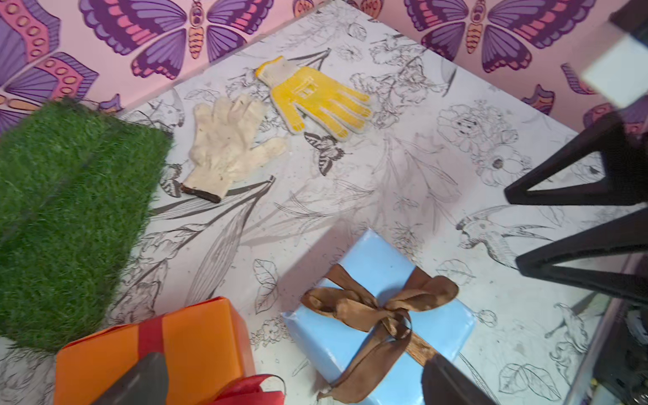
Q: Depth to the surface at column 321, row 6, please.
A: about 71.2 centimeters
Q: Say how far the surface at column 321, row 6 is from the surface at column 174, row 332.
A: about 74.6 centimeters
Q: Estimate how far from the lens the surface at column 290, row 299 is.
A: about 35.4 centimeters
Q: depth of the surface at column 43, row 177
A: about 34.8 centimeters
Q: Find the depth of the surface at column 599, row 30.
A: about 15.9 centimeters
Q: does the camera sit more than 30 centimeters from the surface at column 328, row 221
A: yep
